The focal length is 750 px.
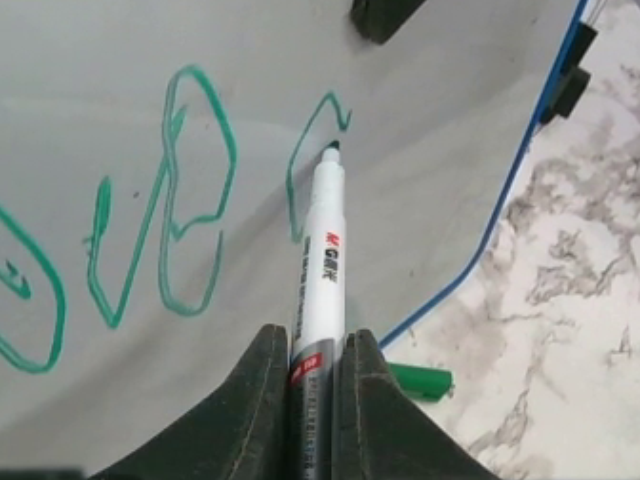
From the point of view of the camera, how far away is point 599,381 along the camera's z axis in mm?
391

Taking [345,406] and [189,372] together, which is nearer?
[345,406]

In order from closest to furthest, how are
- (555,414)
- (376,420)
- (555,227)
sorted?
(376,420), (555,414), (555,227)

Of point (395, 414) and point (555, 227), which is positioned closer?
point (395, 414)

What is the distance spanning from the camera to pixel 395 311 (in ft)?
1.075

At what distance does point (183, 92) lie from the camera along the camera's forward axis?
145 millimetres

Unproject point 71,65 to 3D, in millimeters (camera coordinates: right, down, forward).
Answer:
(-40, -28, 121)

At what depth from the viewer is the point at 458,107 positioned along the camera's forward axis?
0.832ft

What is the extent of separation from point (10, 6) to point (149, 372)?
11.3 cm

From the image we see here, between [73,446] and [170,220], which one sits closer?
[170,220]

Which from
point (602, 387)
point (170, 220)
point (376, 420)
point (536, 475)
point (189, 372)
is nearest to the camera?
point (376, 420)

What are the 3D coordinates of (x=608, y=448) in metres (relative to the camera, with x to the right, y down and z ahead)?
(0.148, 0.107, 0.372)

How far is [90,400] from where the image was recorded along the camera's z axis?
183 millimetres

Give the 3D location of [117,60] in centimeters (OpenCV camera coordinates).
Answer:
(-3.4, -3.0, 12.7)

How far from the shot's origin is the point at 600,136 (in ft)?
1.643

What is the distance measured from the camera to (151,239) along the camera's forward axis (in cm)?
16.4

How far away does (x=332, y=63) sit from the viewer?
0.178 meters

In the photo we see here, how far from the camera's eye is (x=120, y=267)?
6.34 inches

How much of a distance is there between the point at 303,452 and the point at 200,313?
9.4 centimetres

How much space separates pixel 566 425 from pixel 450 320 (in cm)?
8.0

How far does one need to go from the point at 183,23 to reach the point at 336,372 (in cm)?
6.7

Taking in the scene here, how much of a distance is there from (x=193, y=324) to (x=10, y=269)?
0.231ft
